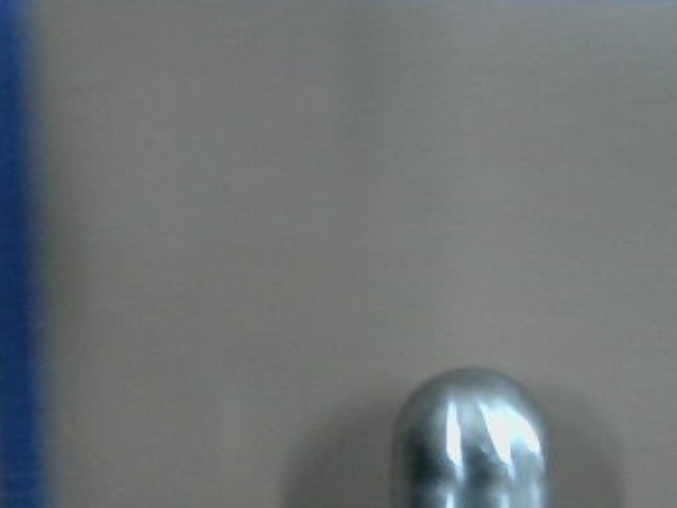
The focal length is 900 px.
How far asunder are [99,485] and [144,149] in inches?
2.33

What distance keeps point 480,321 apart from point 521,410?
0.054ft

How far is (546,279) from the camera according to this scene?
5.86 inches

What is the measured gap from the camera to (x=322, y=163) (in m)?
0.15

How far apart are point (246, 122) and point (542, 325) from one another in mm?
60

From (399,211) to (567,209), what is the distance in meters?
0.03

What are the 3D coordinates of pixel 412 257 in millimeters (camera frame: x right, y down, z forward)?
(12, 1, 149)

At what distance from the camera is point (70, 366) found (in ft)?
0.51

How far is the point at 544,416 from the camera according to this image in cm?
15.4

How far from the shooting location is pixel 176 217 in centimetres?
14.9

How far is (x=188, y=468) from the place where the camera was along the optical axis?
159mm

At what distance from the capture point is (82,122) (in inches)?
5.75

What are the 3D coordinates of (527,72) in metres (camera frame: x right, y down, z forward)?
(0.030, -0.029, 0.141)

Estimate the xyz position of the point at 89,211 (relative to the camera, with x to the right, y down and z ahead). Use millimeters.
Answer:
(-40, -7, 149)

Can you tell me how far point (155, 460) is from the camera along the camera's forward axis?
159 mm

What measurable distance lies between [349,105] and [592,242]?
4.6 cm

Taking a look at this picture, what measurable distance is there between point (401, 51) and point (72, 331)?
71 millimetres

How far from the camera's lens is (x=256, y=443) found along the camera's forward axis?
157 mm
